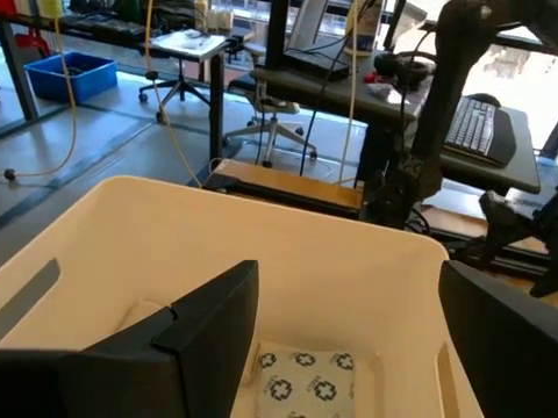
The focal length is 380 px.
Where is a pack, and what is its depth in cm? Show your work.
Location: (306, 377)
Edges: (256, 380), (353, 380)
Size in pixels = 353 - 256 = 97 px
Actual size ≈ 11.6 cm
Distance from the camera = focal length · actual size / size in pixels = 380 · 11.6 / 97 = 45.4 cm
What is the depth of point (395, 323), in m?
0.443
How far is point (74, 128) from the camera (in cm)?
253.8
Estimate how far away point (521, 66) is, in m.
3.019
